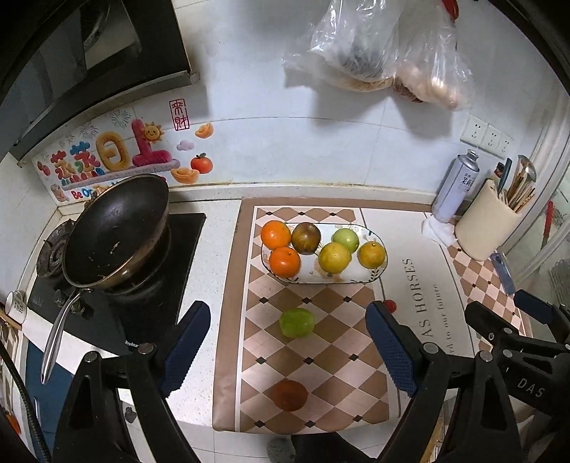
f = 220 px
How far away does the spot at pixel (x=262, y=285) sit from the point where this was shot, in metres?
Roughly 0.438 metres from the viewpoint.
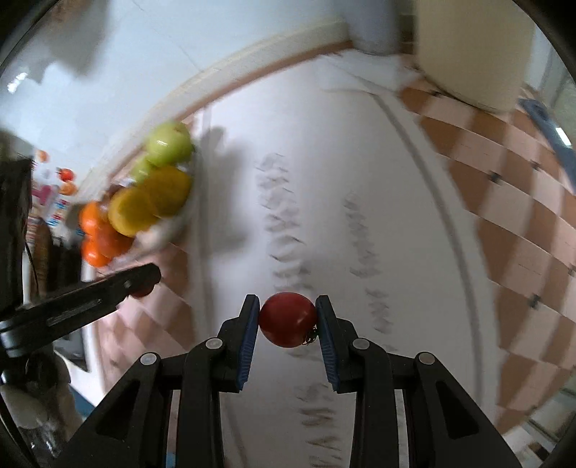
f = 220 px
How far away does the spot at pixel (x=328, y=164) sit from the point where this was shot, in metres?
Roughly 0.195 metres from the viewpoint.
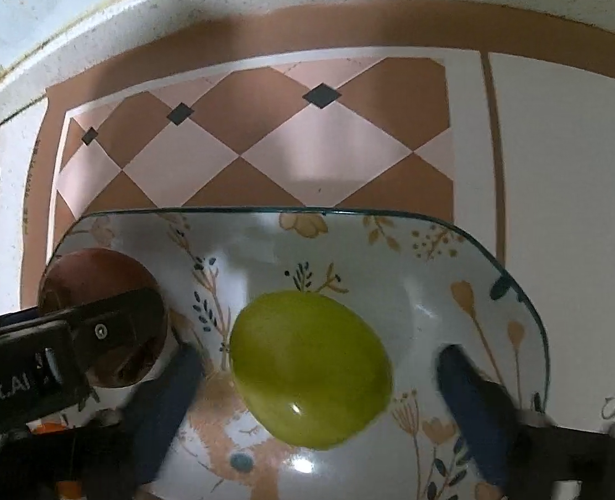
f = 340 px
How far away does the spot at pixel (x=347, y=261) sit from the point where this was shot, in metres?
Roughly 0.136 metres from the viewpoint.
